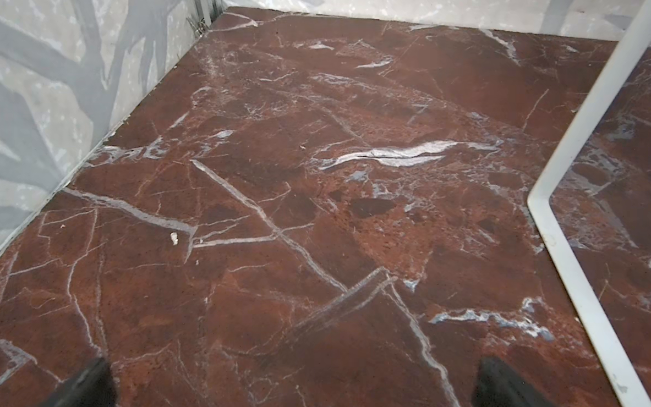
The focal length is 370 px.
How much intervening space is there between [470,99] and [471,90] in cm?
1.3

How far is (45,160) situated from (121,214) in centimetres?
13.1

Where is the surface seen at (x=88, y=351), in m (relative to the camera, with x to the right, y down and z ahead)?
(-0.118, 0.068, 0.181)

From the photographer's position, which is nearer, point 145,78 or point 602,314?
point 602,314

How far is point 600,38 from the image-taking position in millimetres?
386

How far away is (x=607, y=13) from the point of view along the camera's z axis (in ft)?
1.22

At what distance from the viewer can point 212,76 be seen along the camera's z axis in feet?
1.06

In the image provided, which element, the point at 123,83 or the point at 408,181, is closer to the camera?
the point at 408,181

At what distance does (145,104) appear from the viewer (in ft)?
0.98

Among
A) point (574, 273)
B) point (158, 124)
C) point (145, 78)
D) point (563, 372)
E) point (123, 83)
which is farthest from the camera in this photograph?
point (145, 78)

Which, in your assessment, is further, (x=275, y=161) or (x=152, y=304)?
(x=275, y=161)

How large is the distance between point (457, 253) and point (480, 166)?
0.07 metres

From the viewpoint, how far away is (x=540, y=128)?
0.28 meters

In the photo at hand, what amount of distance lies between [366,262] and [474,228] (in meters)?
0.07

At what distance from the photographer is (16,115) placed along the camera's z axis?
26.1 centimetres

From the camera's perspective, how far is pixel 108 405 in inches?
3.68

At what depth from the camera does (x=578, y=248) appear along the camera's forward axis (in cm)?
22.1

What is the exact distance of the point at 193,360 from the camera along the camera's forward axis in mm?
181

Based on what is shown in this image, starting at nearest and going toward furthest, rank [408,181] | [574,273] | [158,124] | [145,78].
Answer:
[574,273] < [408,181] < [158,124] < [145,78]

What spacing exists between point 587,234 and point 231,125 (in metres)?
0.24

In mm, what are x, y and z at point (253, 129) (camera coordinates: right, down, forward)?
(-57, -55, 280)

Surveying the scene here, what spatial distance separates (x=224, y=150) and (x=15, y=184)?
0.568 feet

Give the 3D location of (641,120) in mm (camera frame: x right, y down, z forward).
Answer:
(228, -58, 285)
